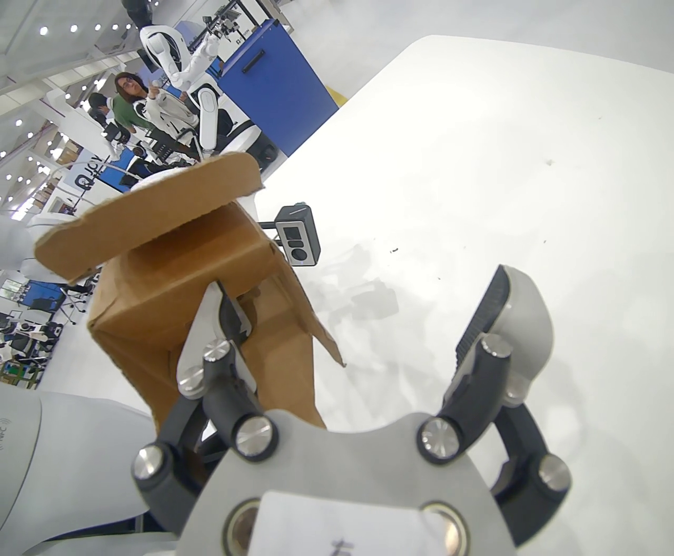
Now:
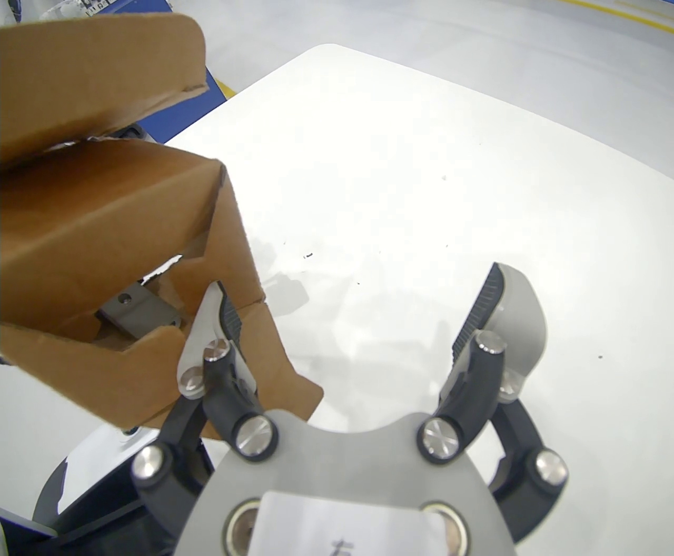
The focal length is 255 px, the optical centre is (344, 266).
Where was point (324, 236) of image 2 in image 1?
[412, 233]
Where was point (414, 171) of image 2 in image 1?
[516, 158]
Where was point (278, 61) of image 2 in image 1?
[386, 59]
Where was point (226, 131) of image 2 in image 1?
[332, 142]
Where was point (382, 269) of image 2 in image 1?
[469, 265]
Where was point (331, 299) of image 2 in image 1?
[415, 293]
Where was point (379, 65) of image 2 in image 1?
[482, 46]
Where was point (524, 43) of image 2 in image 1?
out of view
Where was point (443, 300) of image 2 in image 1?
hidden
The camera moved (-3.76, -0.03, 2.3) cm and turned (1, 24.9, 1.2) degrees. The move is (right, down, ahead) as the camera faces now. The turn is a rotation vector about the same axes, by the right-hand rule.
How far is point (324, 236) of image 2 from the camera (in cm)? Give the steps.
Same point in image 1: (412, 233)
Lens distortion: small
With the camera's turn undone = (412, 233) rotated by (-1, -24.9, -1.2) degrees = (299, 238)
Disparity in x = 299 - 324 = -25 px
Pixels from centre = 299 - 344 = -45 px
Depth = (focal length * move right - pixels from centre * move ahead) / disparity = (255 * (-3.76) - (-45) * 2.3) / (-25) = (-958.8 - (-103.5)) / (-25) = -855.3 / (-25) = 34.2 cm
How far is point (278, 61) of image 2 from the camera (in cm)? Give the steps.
Same point in image 1: (386, 59)
Lens distortion: too large to triangulate
Estimated depth ≈ 214.5 cm
